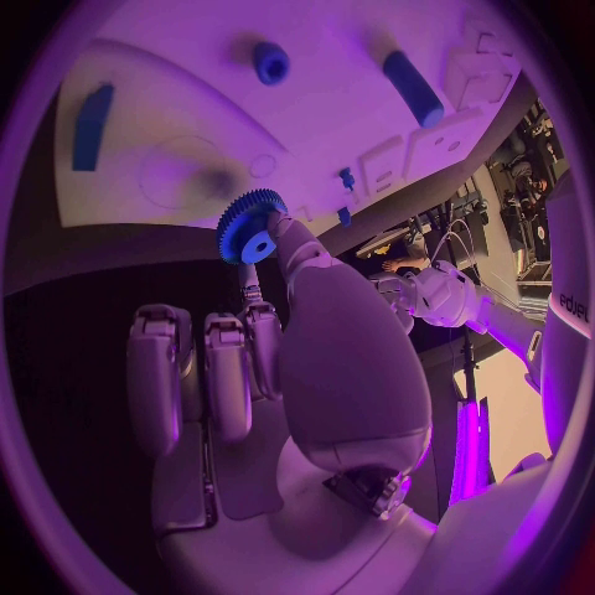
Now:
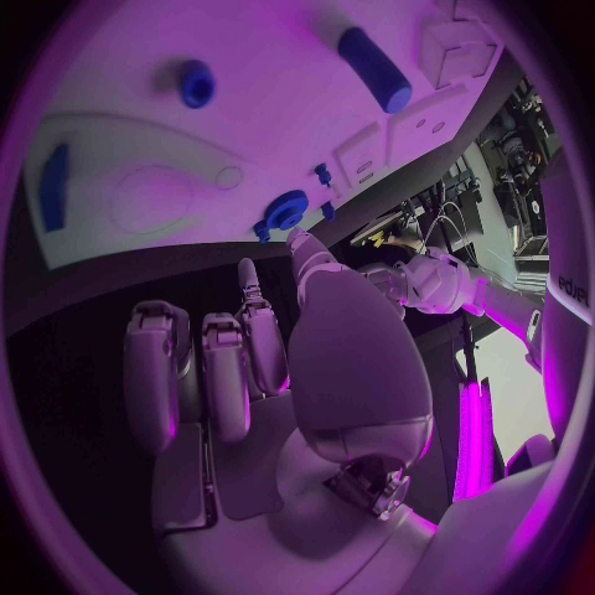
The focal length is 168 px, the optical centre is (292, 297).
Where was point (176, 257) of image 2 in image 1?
[193, 242]
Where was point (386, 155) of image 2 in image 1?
[404, 168]
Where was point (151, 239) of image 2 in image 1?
[175, 216]
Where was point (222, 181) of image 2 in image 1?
[255, 168]
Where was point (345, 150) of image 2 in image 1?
[370, 158]
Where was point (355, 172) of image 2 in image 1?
[374, 181]
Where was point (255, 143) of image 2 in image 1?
[294, 136]
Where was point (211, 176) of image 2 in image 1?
[246, 161]
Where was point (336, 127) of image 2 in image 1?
[366, 134]
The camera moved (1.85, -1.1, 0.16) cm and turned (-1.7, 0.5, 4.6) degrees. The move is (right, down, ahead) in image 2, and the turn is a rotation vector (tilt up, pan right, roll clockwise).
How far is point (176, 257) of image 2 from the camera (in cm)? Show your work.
In image 1: (193, 242)
Lens distortion: too large to triangulate
Estimated depth ≈ 19.5 cm
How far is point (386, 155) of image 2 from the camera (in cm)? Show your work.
In image 1: (404, 168)
Lens distortion: too large to triangulate
Estimated depth ≈ 17.5 cm
